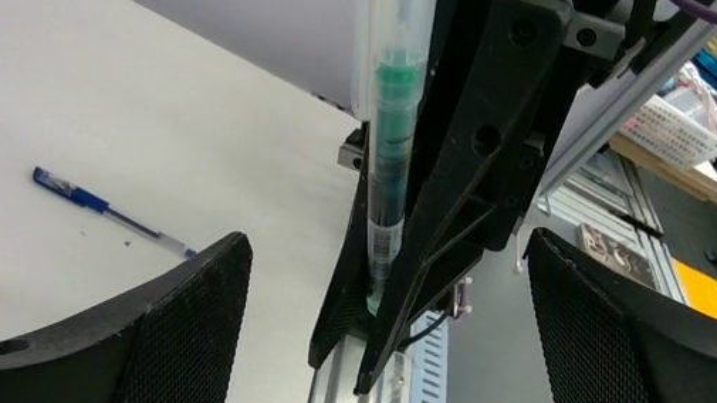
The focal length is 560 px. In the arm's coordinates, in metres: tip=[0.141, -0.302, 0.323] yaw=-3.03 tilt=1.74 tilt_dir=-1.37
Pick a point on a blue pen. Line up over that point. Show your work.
Blue pen: at (44, 178)
Spot straight below the gripper: (344, 297)
Error right in the image ~ -0.168 m
Error up in the image ~ 0.251 m
Image right, in the arm's axes = (cos(yaw), sin(yaw)) = (cos(-3.03), sin(-3.03)) = (-0.994, -0.111)
Image up, in the arm's axes = (-sin(yaw), cos(yaw)) = (0.111, -0.994)
Move = error right * image right + error up * image up = -0.168 * (-0.994, -0.111) + 0.251 * (0.111, -0.994) = (0.195, -0.231) m
Target = tip + move = (0.141, -0.302) + (0.195, -0.231) = (0.336, -0.533) m
Length of the move = sqrt(0.195**2 + (-0.231)**2) = 0.302 m
Already lined up (within 0.02 m)? 0.302 >= 0.02, so no
